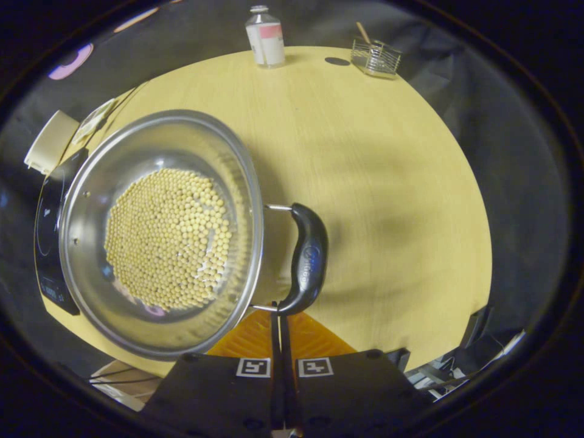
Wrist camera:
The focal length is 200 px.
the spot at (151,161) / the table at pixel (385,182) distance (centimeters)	27.7
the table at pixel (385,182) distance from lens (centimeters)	19.0
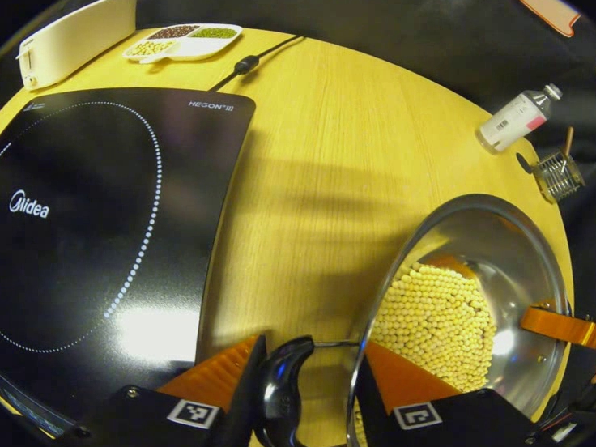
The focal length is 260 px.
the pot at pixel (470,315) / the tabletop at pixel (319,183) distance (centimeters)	19.9
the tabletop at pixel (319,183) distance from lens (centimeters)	22.0
